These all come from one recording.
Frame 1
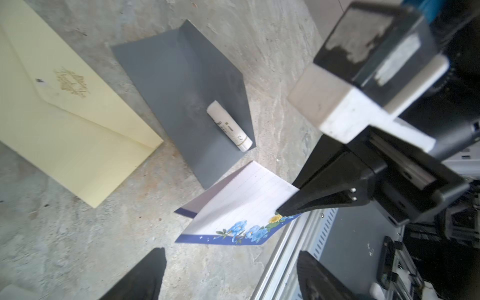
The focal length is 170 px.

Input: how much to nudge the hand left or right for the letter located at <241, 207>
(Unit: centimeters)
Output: Right 0.9 cm
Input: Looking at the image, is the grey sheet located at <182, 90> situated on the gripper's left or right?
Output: Left
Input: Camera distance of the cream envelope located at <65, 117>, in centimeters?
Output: 18.7 cm
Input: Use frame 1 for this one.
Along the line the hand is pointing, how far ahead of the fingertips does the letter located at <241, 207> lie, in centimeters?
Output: 4.4 cm
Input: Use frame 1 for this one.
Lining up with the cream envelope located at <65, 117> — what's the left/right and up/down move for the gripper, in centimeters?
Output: Left 18.4 cm, up 4.4 cm
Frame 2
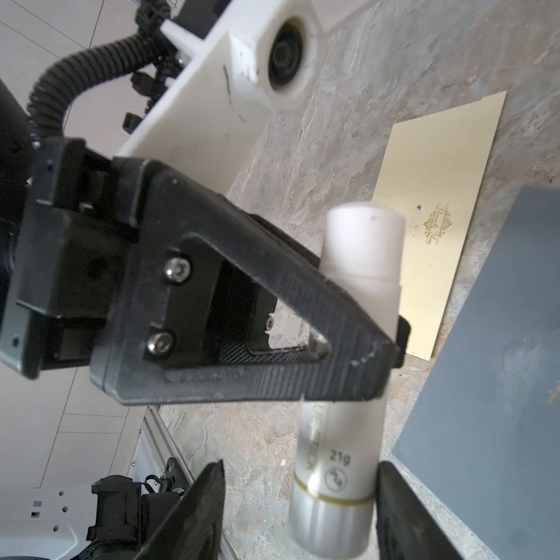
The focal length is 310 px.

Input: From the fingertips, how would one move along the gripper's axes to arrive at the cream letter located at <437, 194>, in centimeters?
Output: Right 13.7 cm, up 4.0 cm, forward 23.6 cm
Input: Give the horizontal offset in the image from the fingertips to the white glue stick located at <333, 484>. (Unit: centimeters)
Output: Right 1.2 cm
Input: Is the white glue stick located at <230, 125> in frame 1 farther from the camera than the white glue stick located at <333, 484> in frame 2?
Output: Yep
